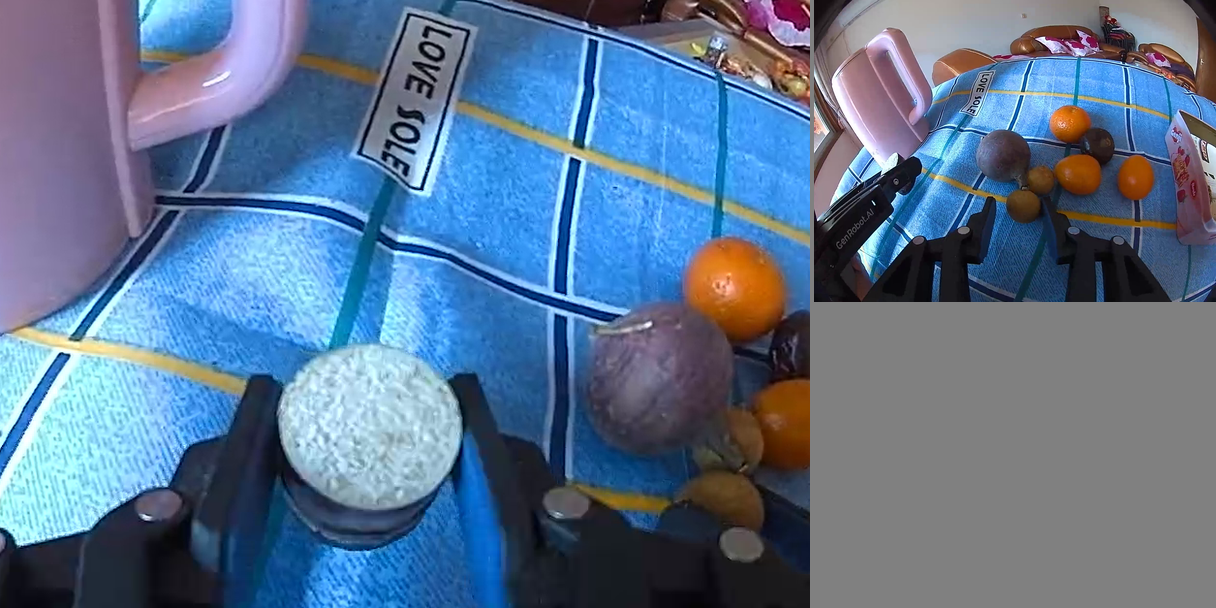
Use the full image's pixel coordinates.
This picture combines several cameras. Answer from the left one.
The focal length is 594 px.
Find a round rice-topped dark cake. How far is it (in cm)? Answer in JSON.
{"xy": [366, 438], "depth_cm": 9.5}
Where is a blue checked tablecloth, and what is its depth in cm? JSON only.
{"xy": [475, 182], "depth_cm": 24.3}
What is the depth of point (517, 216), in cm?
24.0
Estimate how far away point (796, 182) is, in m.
0.257
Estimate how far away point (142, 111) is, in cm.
18.0
